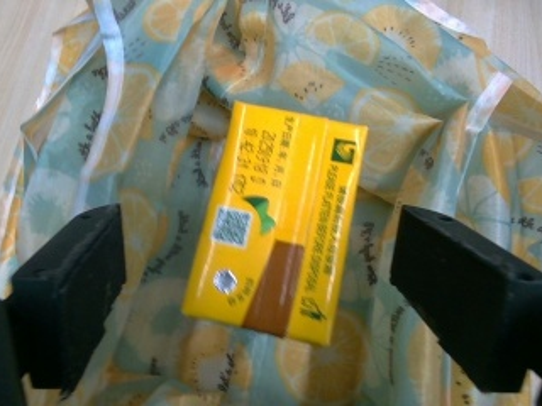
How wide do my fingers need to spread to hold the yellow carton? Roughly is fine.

38 millimetres

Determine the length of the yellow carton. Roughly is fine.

61 millimetres

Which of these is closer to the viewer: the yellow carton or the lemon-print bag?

the yellow carton

